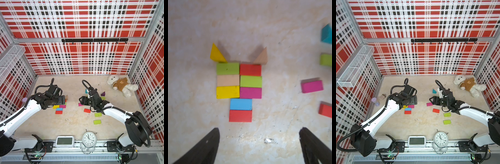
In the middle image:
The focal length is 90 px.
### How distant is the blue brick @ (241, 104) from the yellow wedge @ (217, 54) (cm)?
13.6 cm

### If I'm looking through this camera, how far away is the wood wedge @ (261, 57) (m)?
0.247 m

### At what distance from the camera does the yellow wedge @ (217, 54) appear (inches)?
9.3 in

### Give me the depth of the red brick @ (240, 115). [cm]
24.7 cm

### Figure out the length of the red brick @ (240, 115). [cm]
6.0 cm

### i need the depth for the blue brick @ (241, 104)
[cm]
25.0 cm

